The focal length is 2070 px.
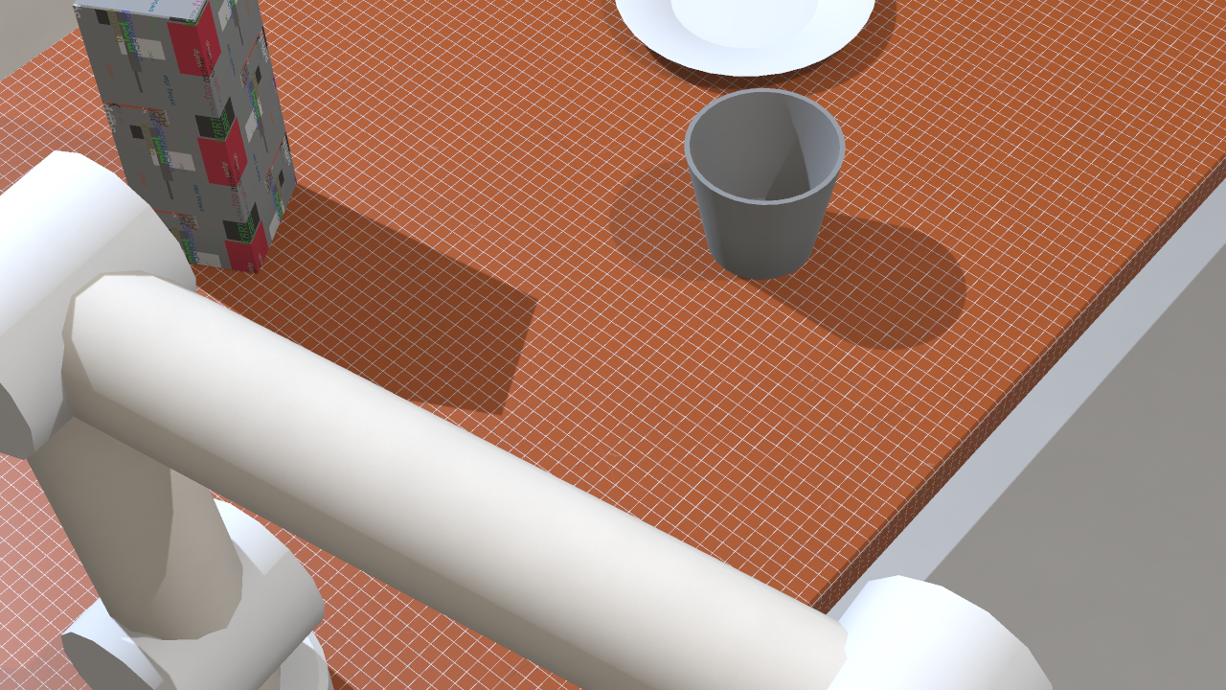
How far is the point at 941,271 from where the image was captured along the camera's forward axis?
118.6 cm

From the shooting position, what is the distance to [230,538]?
911mm

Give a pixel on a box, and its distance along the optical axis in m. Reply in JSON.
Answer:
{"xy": [195, 120], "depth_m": 1.104}

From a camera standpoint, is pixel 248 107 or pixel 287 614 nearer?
pixel 287 614

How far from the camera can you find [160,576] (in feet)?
2.862

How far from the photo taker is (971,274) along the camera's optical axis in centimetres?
118.5

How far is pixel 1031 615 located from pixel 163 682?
1.168m

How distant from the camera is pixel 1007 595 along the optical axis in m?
1.918

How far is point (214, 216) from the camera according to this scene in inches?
45.87

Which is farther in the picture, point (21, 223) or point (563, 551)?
point (21, 223)

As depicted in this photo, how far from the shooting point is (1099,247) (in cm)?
119.4

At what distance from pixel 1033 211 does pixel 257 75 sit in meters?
0.455

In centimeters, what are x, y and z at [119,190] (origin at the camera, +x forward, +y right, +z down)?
(77.7, -18.5, -5.8)

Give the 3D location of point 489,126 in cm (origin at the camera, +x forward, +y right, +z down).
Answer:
(126.8, -7.5, -13.4)

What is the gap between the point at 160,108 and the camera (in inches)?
43.41

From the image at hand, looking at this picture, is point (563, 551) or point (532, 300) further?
point (532, 300)

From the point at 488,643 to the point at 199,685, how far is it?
0.594ft

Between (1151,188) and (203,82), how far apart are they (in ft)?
1.812
